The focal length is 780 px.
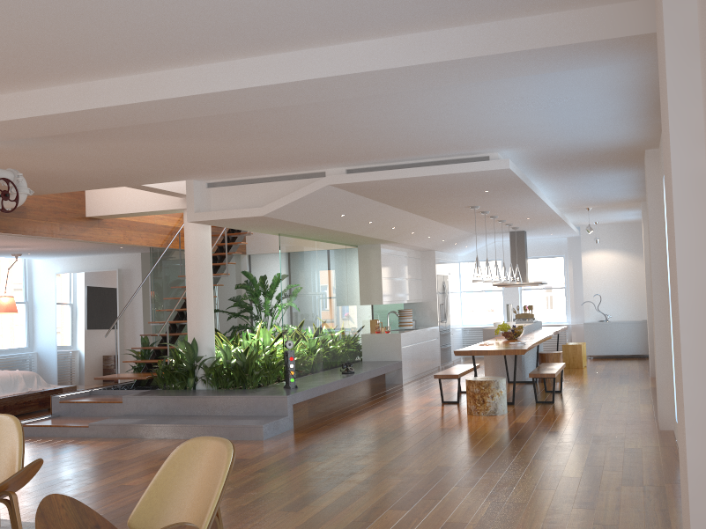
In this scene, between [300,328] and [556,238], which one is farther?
[556,238]

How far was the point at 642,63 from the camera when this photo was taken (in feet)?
15.1

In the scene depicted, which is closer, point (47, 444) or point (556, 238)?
point (47, 444)

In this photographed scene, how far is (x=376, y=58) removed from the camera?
4.32m

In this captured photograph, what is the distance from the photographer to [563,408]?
9.00m

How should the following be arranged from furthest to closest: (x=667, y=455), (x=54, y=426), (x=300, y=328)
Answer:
(x=300, y=328)
(x=54, y=426)
(x=667, y=455)

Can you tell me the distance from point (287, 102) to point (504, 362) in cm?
813

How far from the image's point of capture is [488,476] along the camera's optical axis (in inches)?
229

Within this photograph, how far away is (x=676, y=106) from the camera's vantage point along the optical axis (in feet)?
9.84

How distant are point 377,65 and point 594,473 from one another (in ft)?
11.3

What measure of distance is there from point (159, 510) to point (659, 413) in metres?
5.33

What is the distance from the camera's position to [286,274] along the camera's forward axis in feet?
33.4

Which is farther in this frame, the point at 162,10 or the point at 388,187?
the point at 388,187

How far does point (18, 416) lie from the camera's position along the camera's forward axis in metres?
10.6

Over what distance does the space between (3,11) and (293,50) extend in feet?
4.86

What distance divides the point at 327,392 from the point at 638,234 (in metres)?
8.87

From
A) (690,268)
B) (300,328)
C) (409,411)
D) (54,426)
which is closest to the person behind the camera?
(690,268)

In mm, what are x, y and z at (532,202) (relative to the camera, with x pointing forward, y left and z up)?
(9871, -2289, 796)

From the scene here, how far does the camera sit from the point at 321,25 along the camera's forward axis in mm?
4090

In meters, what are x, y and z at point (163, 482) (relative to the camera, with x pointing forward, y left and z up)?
(3.74, 0.90, -1.04)

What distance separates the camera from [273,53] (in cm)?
451

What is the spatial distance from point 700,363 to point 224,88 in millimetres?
3039

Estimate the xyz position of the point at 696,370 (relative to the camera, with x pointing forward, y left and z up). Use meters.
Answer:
(2.94, -1.32, -0.41)
